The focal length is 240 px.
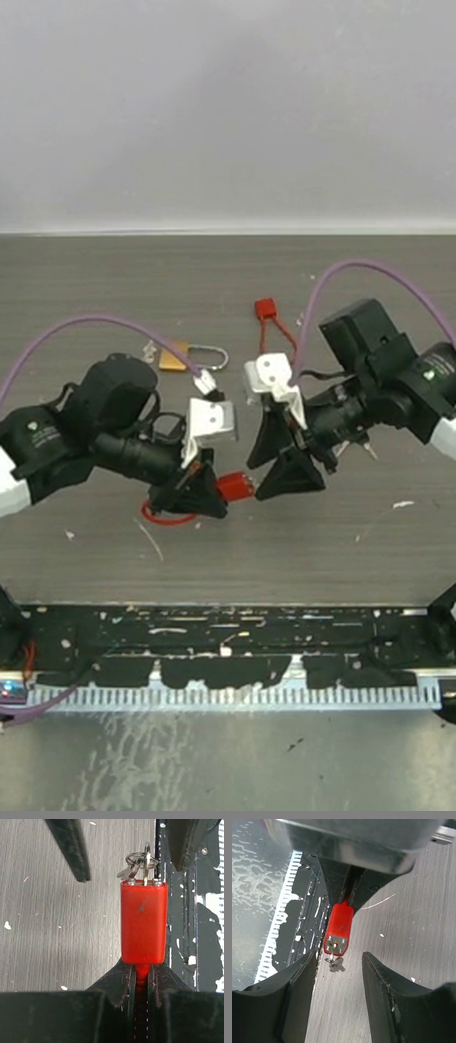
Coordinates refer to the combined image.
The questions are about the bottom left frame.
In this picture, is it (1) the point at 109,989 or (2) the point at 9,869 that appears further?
(2) the point at 9,869

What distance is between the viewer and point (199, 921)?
1.189 ft

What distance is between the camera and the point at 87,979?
1.089ft

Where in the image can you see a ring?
(140,866)

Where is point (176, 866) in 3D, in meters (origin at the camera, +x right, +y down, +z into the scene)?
(0.029, -0.029, 0.105)

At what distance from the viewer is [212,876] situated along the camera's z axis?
0.375 metres

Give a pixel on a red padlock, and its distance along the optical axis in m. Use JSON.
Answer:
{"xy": [143, 922], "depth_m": 0.090}

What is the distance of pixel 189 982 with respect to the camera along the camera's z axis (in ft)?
1.149

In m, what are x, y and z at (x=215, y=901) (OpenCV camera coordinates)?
(0.164, -0.047, 0.371)

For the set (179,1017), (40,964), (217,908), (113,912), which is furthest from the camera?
(217,908)

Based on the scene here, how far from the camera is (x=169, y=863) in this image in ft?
1.210

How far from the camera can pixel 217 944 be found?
1.189 feet

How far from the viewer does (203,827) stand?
0.084 meters

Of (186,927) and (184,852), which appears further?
(186,927)

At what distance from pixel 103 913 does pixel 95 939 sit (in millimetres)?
38

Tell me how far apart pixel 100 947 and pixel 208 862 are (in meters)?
0.220

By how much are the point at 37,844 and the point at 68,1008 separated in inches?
13.68

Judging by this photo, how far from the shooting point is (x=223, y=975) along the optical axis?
14.09 inches

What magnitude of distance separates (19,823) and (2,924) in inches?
5.48
